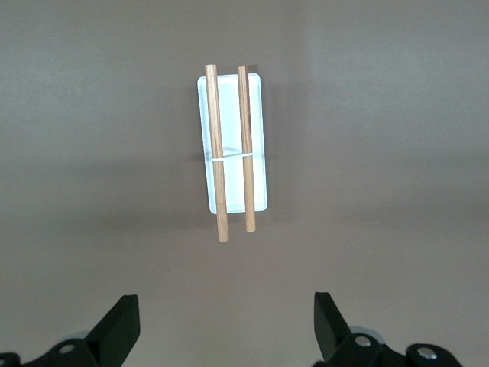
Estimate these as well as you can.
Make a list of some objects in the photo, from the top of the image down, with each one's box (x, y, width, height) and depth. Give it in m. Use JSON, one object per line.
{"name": "wooden stick", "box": [205, 65, 23, 177], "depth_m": 0.371}
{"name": "wooden stick", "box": [238, 66, 18, 166], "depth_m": 0.396}

